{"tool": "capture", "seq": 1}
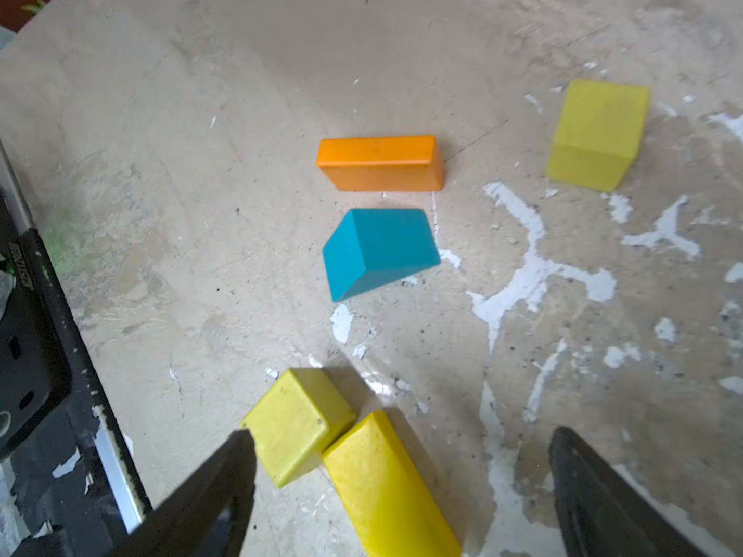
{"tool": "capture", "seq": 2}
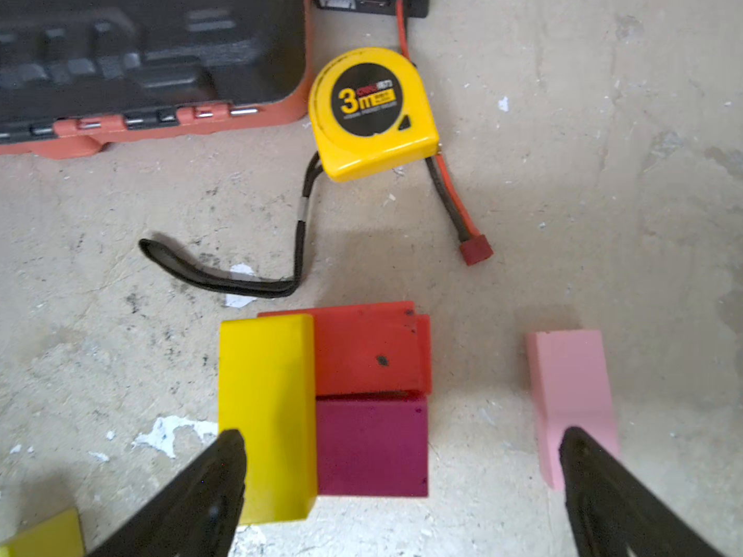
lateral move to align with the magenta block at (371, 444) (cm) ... left by 0.9
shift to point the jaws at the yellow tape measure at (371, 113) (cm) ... left by 1.1 / up by 6.6
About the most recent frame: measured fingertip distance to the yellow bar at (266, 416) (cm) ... 4.6
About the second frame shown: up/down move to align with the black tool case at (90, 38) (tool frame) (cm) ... up by 9.5
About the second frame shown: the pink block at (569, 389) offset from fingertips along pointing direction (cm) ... 4.8
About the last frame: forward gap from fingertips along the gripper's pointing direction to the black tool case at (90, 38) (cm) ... 10.1
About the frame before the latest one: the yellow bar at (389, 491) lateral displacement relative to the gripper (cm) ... left by 0.3
